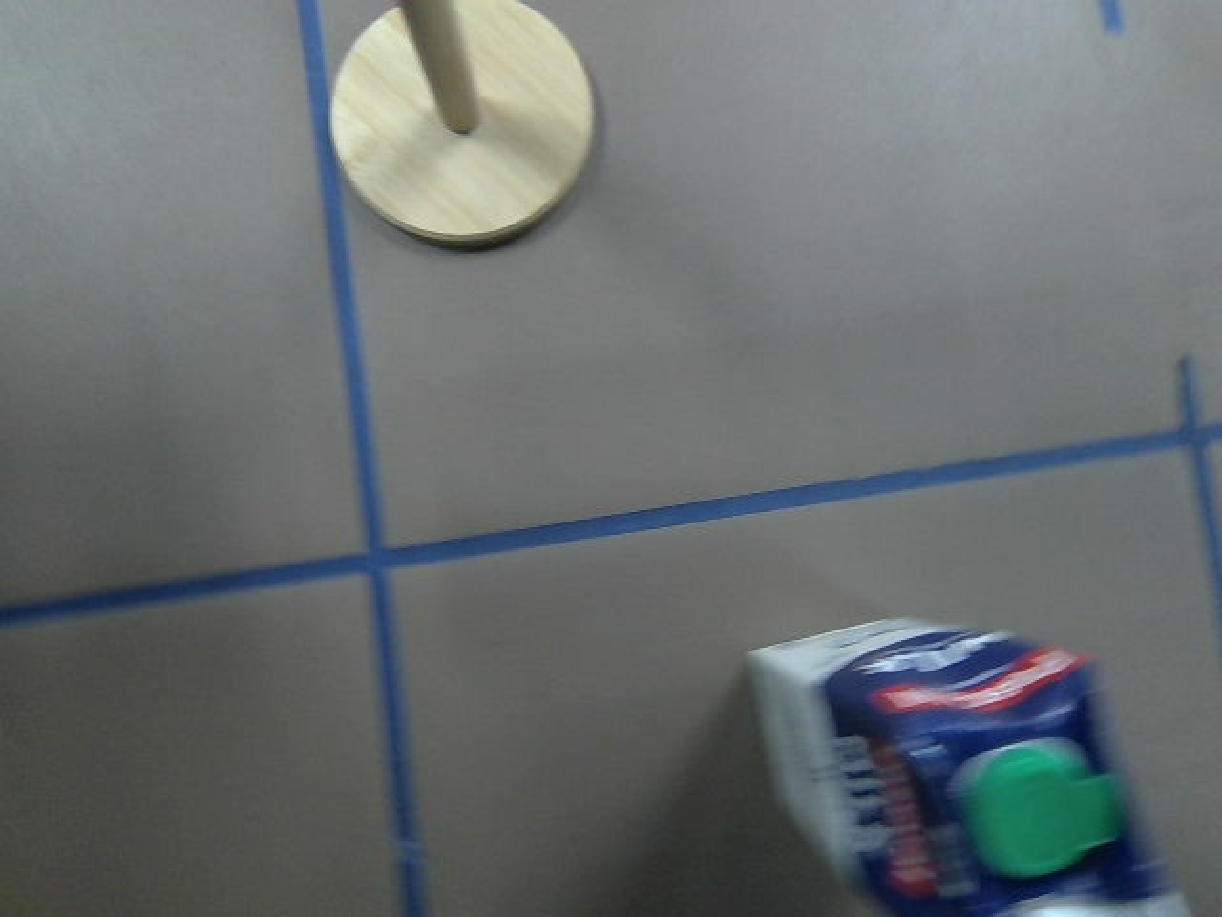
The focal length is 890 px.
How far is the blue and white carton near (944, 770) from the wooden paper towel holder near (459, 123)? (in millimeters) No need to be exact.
342
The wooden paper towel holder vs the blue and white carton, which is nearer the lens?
blue and white carton
